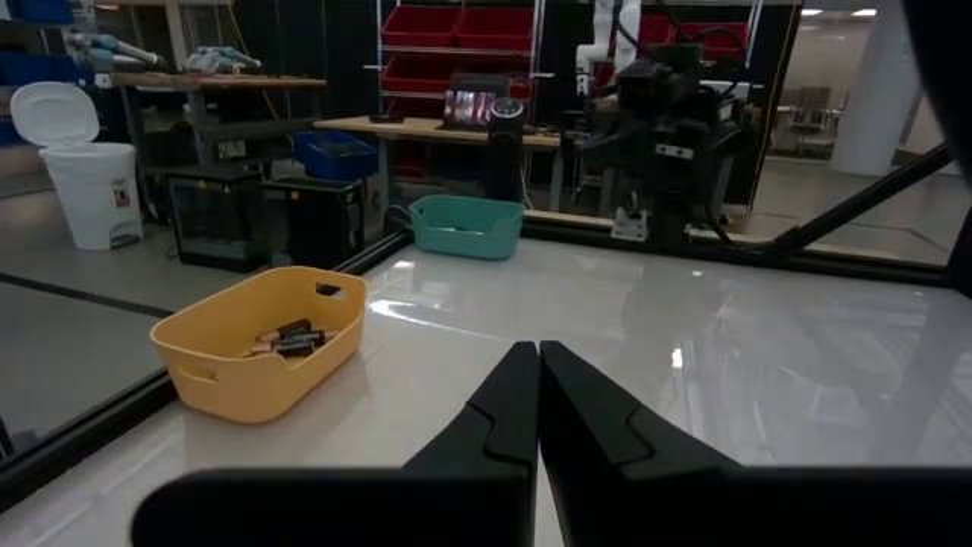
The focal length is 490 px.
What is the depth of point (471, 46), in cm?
352.8
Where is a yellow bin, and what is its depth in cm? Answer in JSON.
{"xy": [248, 388], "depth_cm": 32.3}
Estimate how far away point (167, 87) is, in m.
3.10
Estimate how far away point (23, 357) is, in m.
1.88
